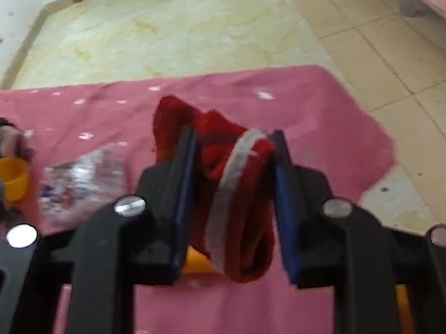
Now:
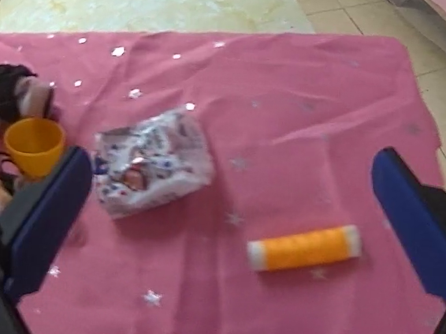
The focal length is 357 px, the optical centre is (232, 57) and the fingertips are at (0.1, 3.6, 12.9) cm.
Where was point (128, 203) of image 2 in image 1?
[60, 218]
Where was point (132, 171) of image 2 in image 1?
[65, 194]
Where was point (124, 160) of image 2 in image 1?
[62, 186]
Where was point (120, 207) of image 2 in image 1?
[55, 221]
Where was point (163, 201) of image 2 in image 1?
[83, 216]
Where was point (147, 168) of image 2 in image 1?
[72, 192]
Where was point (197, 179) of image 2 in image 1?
[102, 200]
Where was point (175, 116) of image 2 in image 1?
[102, 152]
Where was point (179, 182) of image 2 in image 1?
[90, 202]
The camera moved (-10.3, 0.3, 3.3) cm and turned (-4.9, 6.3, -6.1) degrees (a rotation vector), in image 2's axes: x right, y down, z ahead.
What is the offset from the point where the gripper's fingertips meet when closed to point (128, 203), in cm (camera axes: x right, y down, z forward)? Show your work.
In image 1: (60, 218)
Lens distortion: too large to triangulate
Depth by eye: about 18.0 cm
Right of the camera: about -5.8 cm
Down from the camera: about 8.1 cm
From the fingertips = (right, down, depth) - fingertips = (-5.8, 8.1, 18.0) - (0.1, 3.6, 12.9) = (-5.9, 4.5, 5.1) cm
Between the fingers? no
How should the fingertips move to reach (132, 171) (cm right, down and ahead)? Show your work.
In image 1: (65, 194)
Lens distortion: too large to triangulate
Depth by eye: about 19.1 cm
Right of the camera: about -5.7 cm
Down from the camera: about 6.5 cm
From the fingertips = (right, down, depth) - fingertips = (-5.7, 6.5, 19.1) - (0.1, 3.6, 12.9) = (-5.8, 2.9, 6.2) cm
Between the fingers? no
